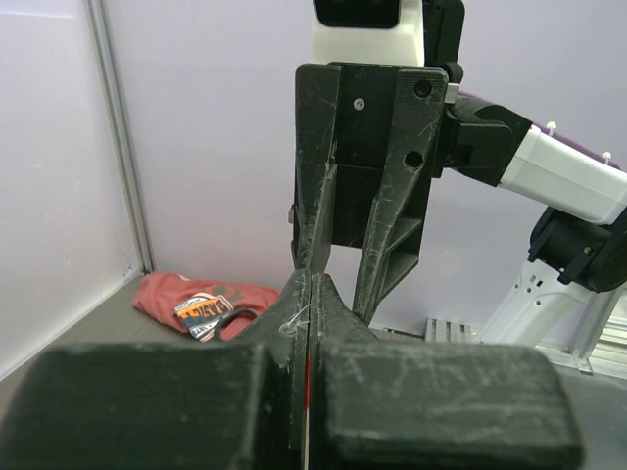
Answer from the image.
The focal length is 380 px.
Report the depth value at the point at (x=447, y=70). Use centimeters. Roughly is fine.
That's 26 cm.
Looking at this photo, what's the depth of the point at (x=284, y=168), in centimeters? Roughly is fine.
Around 79 cm.
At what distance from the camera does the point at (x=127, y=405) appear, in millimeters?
That's 32 mm.
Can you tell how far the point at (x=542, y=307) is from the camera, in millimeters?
It's roughly 443 mm from the lens.
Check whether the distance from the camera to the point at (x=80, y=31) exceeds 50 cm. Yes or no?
yes
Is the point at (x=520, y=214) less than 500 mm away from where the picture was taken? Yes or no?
no
